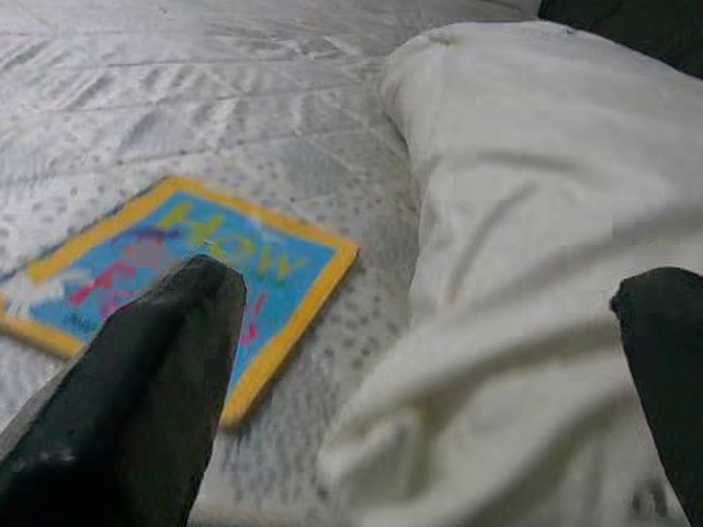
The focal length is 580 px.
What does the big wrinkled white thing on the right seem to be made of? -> It seems to be made of soft white fabric.
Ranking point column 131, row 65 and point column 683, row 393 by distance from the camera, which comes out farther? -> Point column 131, row 65 is farther.
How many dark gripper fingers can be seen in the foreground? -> Two fingers.
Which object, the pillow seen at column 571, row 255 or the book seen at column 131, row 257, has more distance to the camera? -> It would be the book.
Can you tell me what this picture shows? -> A colourful book with a yellow border lies on a pale, patterned bed-like surface beside a white pillow, with two dark gripper fingers in the foreground.
